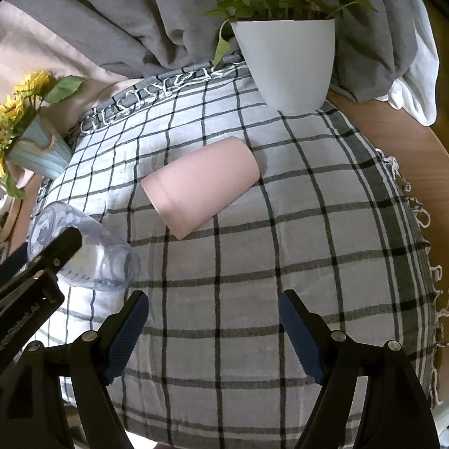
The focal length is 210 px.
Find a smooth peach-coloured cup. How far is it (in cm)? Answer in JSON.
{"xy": [201, 183], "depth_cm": 18.7}
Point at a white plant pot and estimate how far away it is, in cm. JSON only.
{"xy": [295, 67], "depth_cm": 18.7}
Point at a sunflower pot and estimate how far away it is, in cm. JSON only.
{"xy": [40, 150], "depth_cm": 33.5}
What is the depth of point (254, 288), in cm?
19.2
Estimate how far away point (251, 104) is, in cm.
29.6
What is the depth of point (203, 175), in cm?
18.7
